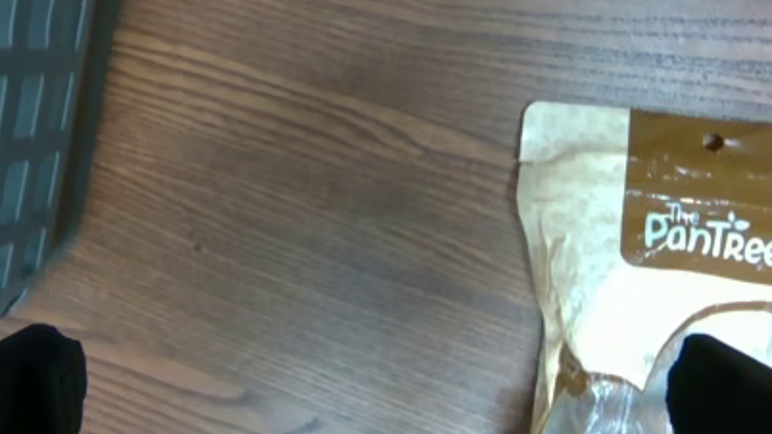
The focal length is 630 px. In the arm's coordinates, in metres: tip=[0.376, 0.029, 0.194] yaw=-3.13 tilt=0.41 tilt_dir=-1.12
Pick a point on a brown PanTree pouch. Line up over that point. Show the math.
Brown PanTree pouch: pixel (719, 227)
Going straight down, the gripper lands at: (445, 178)
Offset right in the picture ≈ 0.111 m
Offset up in the picture ≈ -0.012 m
Picture right, in the arm's axes = (cos(yaw), sin(yaw)) = (cos(-3.13), sin(-3.13)) = (-1.000, -0.012)
Picture up, in the arm's axes = (-sin(yaw), cos(yaw)) = (0.012, -1.000)
Move = offset right * picture right + offset up * picture up = 0.111 * (-1.000, -0.012) + (-0.012) * (0.012, -1.000) = (-0.111, 0.011) m
Target = tip + move = (0.376, 0.029) + (-0.111, 0.011) = (0.265, 0.040) m
Distance to move = sqrt((-0.111)^2 + 0.011^2) = 0.112 m
Lined up already (within 0.02 m)? 0.112 >= 0.02, so no
